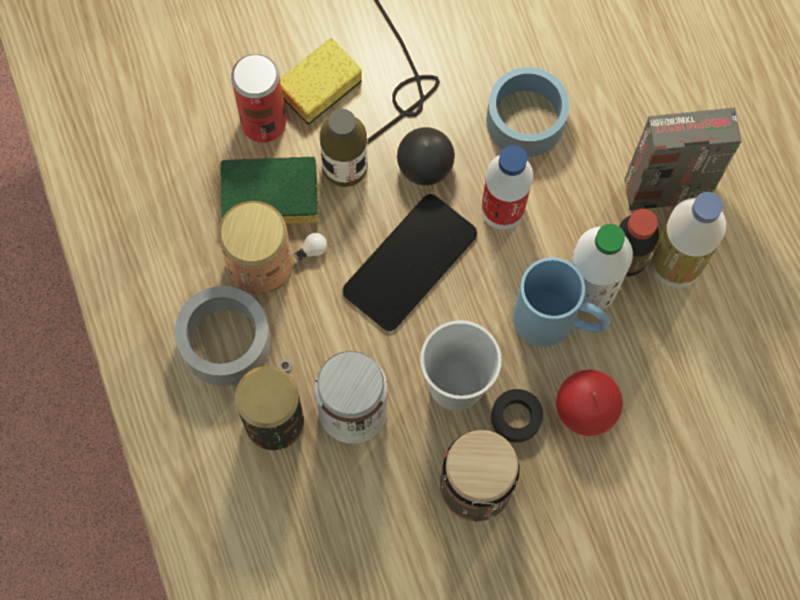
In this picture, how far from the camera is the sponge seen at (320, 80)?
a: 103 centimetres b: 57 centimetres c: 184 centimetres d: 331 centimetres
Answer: c: 184 centimetres
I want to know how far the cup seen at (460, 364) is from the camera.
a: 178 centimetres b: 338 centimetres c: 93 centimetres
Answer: a: 178 centimetres
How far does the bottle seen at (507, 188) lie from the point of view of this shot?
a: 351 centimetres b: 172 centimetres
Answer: b: 172 centimetres
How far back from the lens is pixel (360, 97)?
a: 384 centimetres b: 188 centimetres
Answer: b: 188 centimetres
